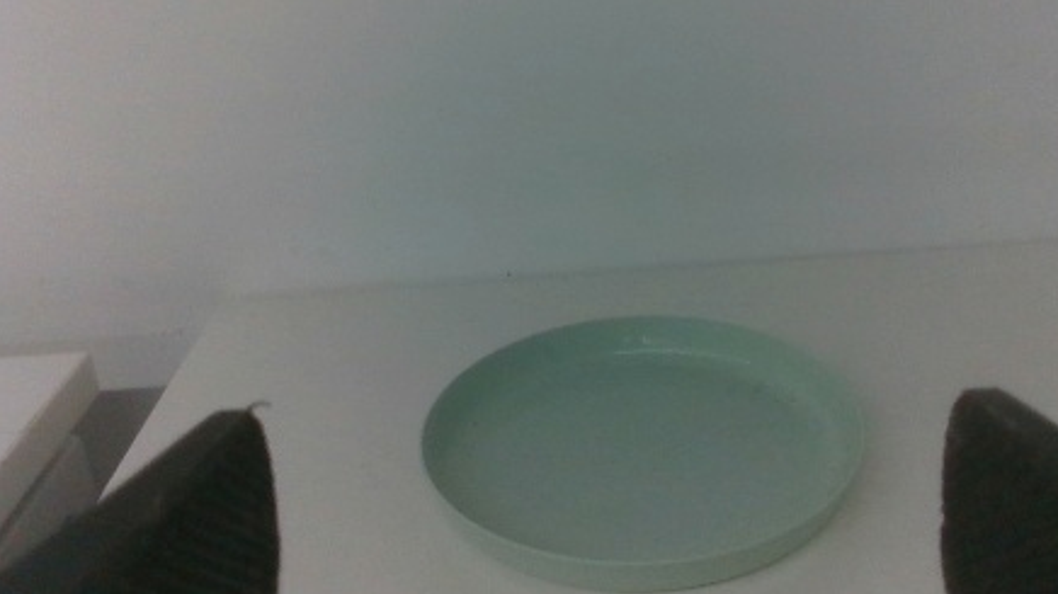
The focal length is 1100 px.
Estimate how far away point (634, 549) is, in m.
0.411
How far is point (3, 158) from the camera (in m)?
0.615
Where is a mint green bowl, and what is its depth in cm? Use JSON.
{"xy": [649, 440], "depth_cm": 47.8}
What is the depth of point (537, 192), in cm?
63.5
